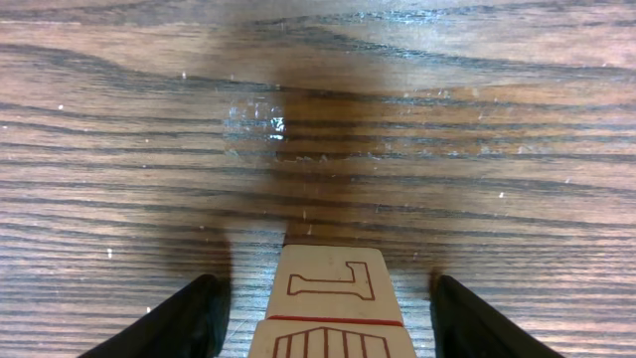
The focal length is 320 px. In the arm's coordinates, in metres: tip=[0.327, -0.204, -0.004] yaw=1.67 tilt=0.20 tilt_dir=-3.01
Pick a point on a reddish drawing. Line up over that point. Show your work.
Reddish drawing: at (301, 284)
Where the gripper would land: (315, 286)
Error right in the picture ~ -0.003 m
Error up in the picture ~ 0.011 m
Picture right, in the arm's axes = (cos(yaw), sin(yaw)) = (cos(1.67), sin(1.67)) = (-0.099, 0.995)
Picture up, in the arm's axes = (-sin(yaw), cos(yaw)) = (-0.995, -0.099)
Move = error right * picture right + error up * picture up = -0.003 * (-0.099, 0.995) + 0.011 * (-0.995, -0.099) = (-0.011, -0.004) m
Goal = tip + move = (0.327, -0.204) + (-0.011, -0.004) = (0.316, -0.208) m
Length of the move = sqrt((-0.011)**2 + (-0.004)**2) = 0.012 m
Lined up already (within 0.02 m)? 0.012 < 0.02, so yes
